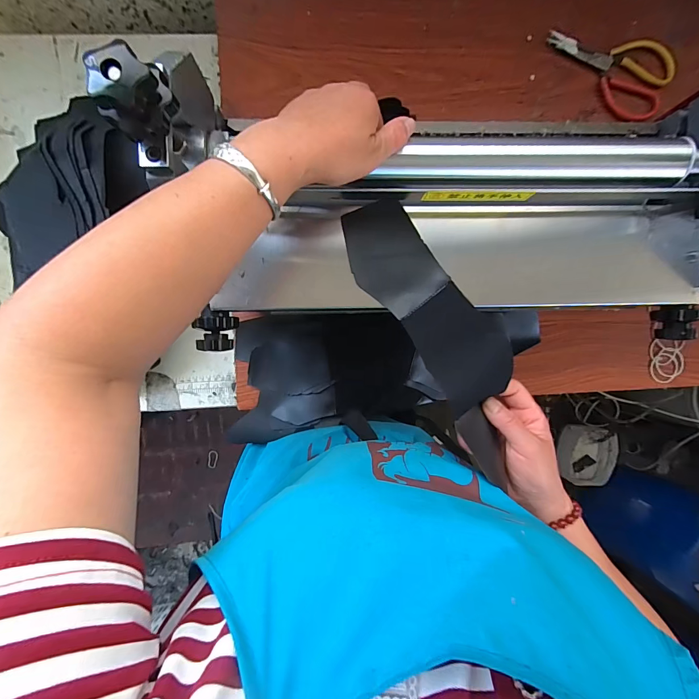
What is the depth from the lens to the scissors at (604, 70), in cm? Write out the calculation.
Edges: (549, 45), (675, 58)
Real size across the view ≈ 19.2 cm
Apparent size = √((675 − 549)² + (58 − 45)²) = 127 px
Focal length ≈ 360 px
Distance = focal length × real size ÷ apparent size = 360 × 19.2 ÷ 127 = 54.4 cm
